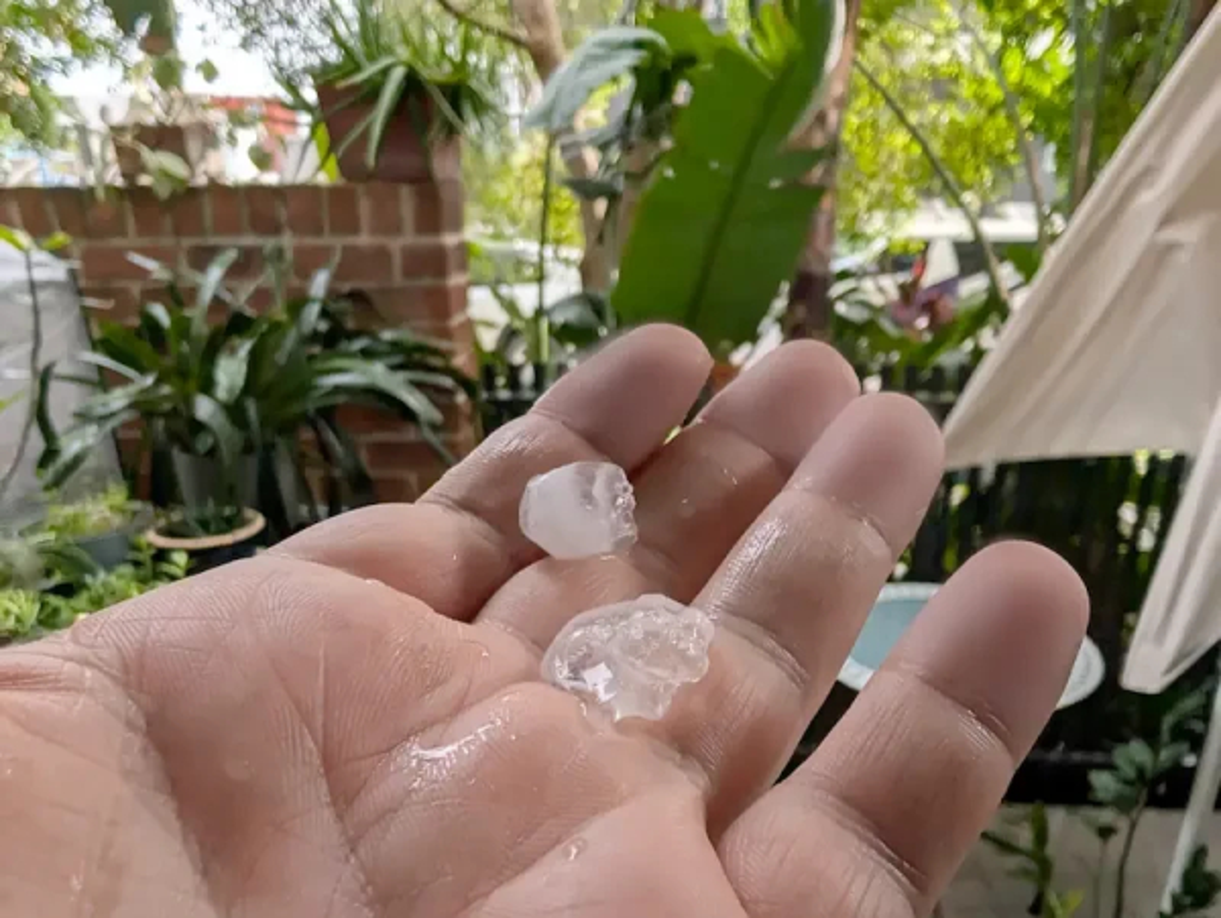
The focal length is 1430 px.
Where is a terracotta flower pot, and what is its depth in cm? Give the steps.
Position in the image: (395, 143)
Edge pixels: (322, 112), (460, 169)
Size in pixels = √((460 − 322)² + (169 − 112)²) = 149 px
Real size ≈ 26.9 cm
Depth = focal length × real size / size in pixels = 1430 × 26.9 / 149 = 258.2 cm
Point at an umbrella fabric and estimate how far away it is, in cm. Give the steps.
Position in the image: (1130, 353)
Edge pixels: (1124, 682), (1215, 17)
Size in pixels = √((1215 − 1124)² + (682 − 17)²) = 671 px
Real size ≈ 72.5 cm
Depth = focal length × real size / size in pixels = 1430 × 72.5 / 671 = 154.5 cm
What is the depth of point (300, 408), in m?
2.25
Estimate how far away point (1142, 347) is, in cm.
158.6
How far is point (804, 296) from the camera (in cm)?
210.0
